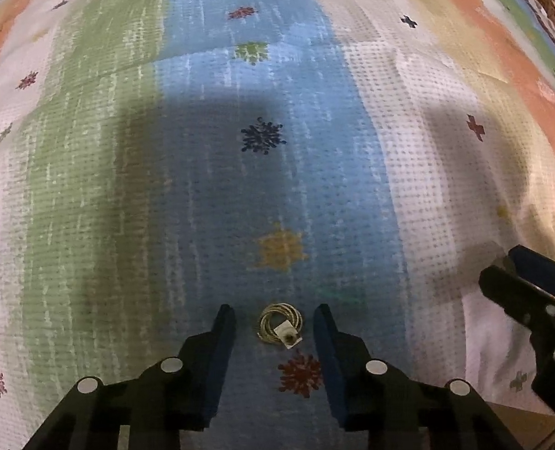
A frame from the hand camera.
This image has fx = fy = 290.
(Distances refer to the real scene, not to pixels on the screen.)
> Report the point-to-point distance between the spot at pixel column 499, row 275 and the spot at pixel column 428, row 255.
0.040 meters
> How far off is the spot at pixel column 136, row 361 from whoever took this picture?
0.104 meters
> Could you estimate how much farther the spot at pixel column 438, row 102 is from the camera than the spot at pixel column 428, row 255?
0.023 meters
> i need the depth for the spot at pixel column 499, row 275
0.108 meters
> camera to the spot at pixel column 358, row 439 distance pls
0.105 meters
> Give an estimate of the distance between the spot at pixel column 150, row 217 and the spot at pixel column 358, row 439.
0.147 meters
